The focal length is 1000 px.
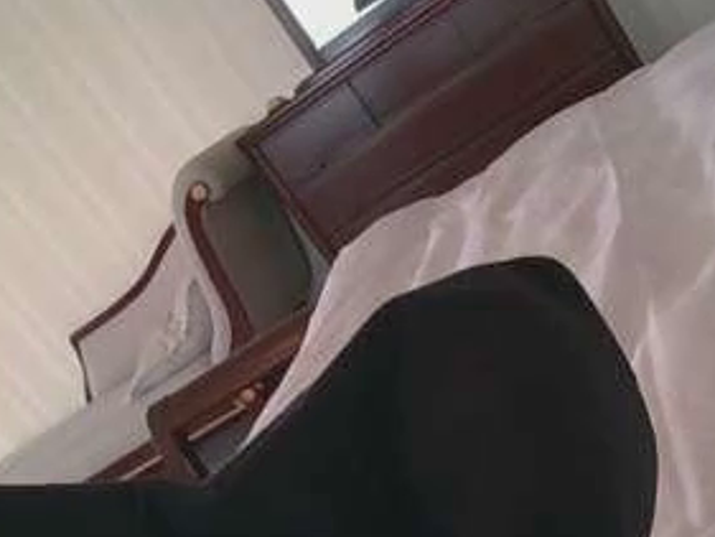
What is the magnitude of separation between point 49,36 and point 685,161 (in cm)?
316.3

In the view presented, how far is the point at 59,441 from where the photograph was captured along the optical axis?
3695mm

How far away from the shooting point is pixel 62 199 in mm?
3912

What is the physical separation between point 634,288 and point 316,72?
2558mm

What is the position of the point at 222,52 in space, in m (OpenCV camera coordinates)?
(-0.450, -0.732, 3.645)

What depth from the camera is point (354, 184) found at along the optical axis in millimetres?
3196

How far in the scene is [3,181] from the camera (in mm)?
3922

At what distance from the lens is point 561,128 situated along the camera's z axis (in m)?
1.458

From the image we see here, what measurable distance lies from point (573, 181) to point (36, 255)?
3200mm

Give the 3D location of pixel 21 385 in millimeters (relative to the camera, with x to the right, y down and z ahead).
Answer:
(-1339, 484, 4178)

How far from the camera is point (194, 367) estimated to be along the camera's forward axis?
3239 millimetres

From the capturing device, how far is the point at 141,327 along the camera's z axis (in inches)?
151.43

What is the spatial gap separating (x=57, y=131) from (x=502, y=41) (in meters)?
1.720

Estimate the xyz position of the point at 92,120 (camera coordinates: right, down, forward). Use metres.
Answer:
(-0.929, -0.511, 3.799)

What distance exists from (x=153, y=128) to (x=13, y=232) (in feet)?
2.315

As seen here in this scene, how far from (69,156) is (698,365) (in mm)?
3528

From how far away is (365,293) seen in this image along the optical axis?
1299 millimetres

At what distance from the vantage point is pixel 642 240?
0.820 metres
